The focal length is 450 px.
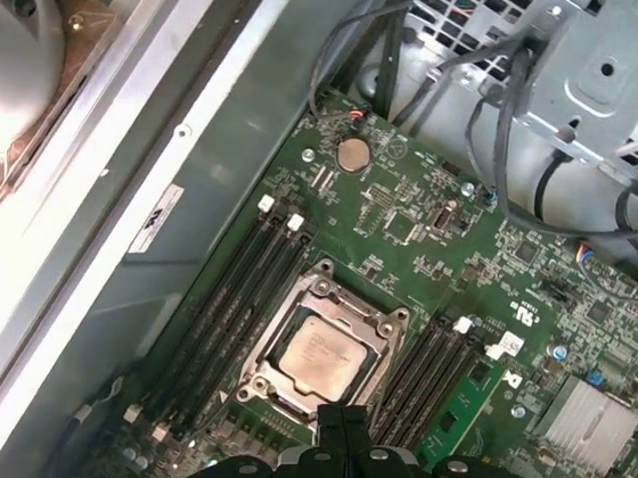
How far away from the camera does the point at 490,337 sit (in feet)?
0.909

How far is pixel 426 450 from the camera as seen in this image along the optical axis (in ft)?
0.848

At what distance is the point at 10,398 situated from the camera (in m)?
0.128

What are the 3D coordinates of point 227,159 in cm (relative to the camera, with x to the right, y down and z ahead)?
(-4.2, -3.6, 20.6)

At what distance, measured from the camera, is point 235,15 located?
0.437ft

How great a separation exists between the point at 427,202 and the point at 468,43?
9.7 cm

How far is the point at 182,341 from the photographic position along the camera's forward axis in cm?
27.4

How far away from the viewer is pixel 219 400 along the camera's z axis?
27.5cm

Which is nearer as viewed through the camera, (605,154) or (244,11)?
(244,11)

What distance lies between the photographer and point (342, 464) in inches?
4.16

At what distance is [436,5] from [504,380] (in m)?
0.226

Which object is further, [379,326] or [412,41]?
[412,41]

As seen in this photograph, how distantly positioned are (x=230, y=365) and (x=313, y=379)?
5.2 cm

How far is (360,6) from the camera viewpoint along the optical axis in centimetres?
26.3

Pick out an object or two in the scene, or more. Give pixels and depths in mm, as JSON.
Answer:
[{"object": "cpu cover", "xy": [295, 316], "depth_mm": 274}]

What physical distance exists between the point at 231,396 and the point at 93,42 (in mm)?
248

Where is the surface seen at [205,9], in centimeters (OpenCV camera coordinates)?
(-3.3, -6.7, 13.3)

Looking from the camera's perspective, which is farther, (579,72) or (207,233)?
(207,233)
